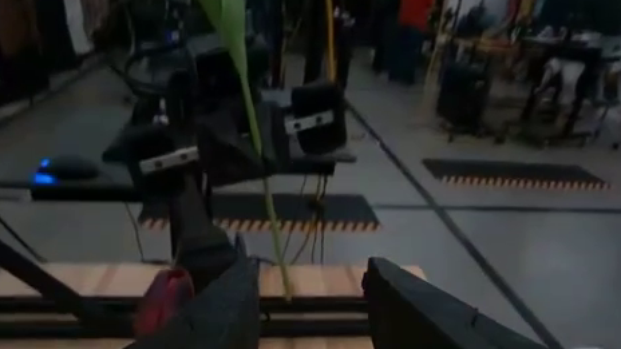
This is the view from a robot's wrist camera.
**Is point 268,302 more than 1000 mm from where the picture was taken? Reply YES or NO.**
NO

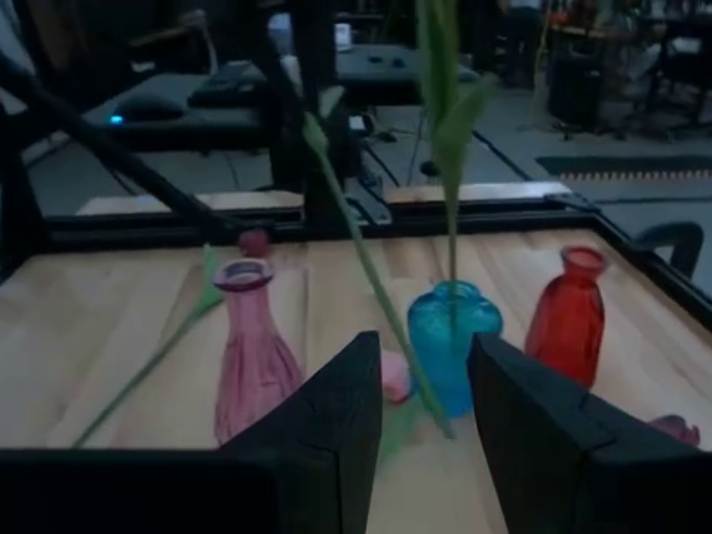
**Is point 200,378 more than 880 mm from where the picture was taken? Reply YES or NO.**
NO

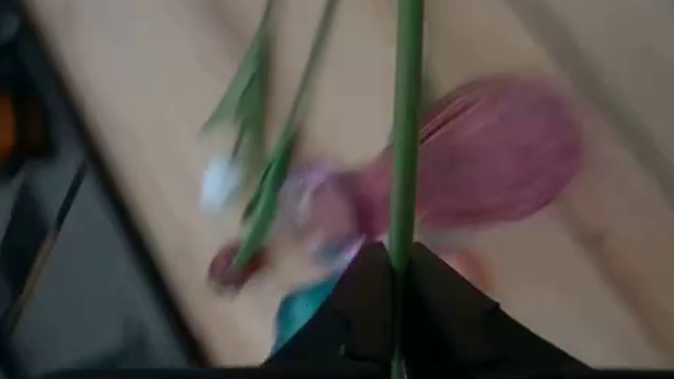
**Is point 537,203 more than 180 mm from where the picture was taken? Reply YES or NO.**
YES

